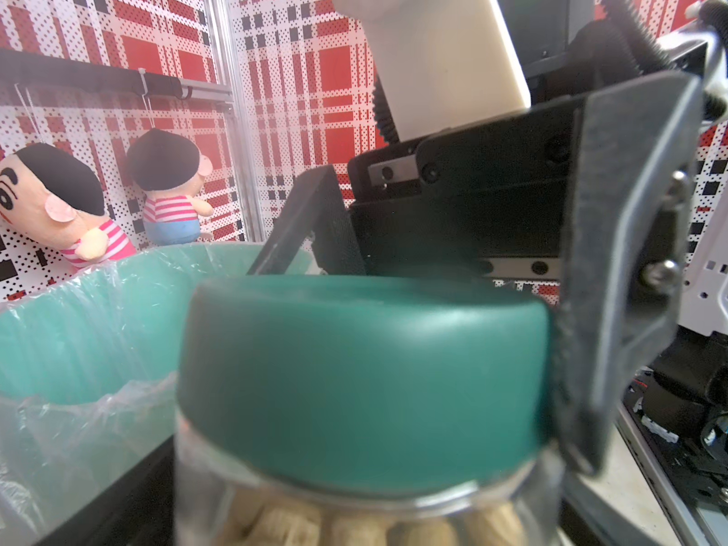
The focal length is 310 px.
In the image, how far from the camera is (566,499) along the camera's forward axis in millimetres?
70

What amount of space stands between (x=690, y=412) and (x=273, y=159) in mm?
812

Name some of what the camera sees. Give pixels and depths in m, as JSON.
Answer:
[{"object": "bin", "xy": [46, 331], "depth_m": 0.225}]

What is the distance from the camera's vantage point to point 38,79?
1.111ft

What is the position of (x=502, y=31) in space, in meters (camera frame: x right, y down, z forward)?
(0.042, -0.068, 0.095)

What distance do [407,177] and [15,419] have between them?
7.81 inches

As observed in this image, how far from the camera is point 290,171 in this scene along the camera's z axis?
2.451ft

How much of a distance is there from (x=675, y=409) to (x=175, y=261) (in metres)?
0.588

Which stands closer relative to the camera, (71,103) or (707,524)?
(707,524)

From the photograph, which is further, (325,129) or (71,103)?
(325,129)

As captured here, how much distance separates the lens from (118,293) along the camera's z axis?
279mm

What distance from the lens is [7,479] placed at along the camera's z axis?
0.419 ft

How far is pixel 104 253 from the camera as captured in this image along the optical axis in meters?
0.366

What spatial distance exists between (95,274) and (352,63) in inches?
23.15

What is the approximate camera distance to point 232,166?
738 mm

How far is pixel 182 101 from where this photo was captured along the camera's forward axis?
58.2cm

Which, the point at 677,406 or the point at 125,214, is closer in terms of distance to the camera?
the point at 677,406

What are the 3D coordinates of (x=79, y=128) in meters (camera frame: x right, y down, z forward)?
(-0.417, -0.198, 0.422)
